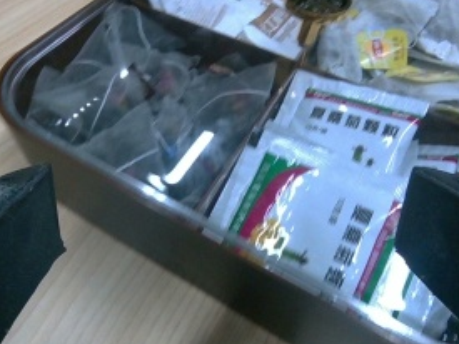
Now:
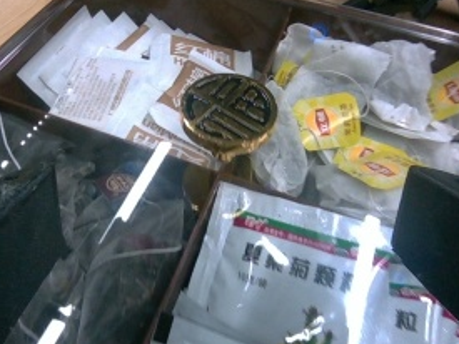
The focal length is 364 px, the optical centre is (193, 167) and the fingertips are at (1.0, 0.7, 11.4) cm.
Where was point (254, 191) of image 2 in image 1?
[322, 76]
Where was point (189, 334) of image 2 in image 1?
[273, 141]
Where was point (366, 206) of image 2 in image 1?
[407, 92]
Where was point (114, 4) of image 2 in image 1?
out of view
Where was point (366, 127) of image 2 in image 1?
[412, 59]
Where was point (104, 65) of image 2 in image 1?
[206, 0]
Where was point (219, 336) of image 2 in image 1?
[296, 142]
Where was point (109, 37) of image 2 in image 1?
out of view
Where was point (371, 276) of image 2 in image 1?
[406, 128]
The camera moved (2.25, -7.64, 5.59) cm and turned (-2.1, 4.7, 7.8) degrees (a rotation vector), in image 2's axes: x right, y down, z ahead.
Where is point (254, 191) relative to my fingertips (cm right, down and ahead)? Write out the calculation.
Match in image 1: (322, 76)
Lens distortion: small
With the camera's turn undone = (322, 76) rotated by (2.1, -4.7, -7.8) degrees = (276, 50)
Disparity in y = 50 - 191 = -141 px
Pixels from centre = 50 - 167 = -117 px
Depth = (focal length * move down - pixels from centre * move ahead) / disparity = (364 * (-7.64) - (-117) * 5.59) / (-141) = (-2780.96 - (-654.03)) / (-141) = -2126.93 / (-141) = 15.1 cm
Right of the camera = (x - centre x) * depth / focal length = (254 - 193) * 15.1 / 364 = 2.5 cm
Down from the camera = (y - centre y) * depth / focal length = (191 - 167) * 15.1 / 364 = 1.0 cm
From the fingertips = (right, down, depth) - fingertips = (2.5, 1.0, 15.1) - (1.0, 0.7, 11.4) = (1.5, 0.3, 3.7) cm
Would closing now pinch that exact spot? no
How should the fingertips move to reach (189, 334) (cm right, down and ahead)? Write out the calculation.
Match in image 1: (273, 141)
Lens distortion: small
With the camera's turn undone = (273, 141) rotated by (2.1, -4.7, -7.8) degrees = (237, 120)
Disparity in y = 120 - 334 = -214 px
Pixels from centre = 120 - 167 = -47 px
Depth = (focal length * move down - pixels from centre * move ahead) / disparity = (364 * (-7.64) - (-47) * 5.59) / (-214) = (-2780.96 - (-262.73)) / (-214) = -2518.23 / (-214) = 11.8 cm
Right of the camera = (x - centre x) * depth / focal length = (189 - 193) * 11.8 / 364 = -0.1 cm
Down from the camera = (y - centre y) * depth / focal length = (334 - 167) * 11.8 / 364 = 5.4 cm
From the fingertips = (right, down, depth) - fingertips = (-0.1, 5.4, 11.8) - (1.0, 0.7, 11.4) = (-1.1, 4.7, 0.4) cm
Would closing now pinch that exact spot? no
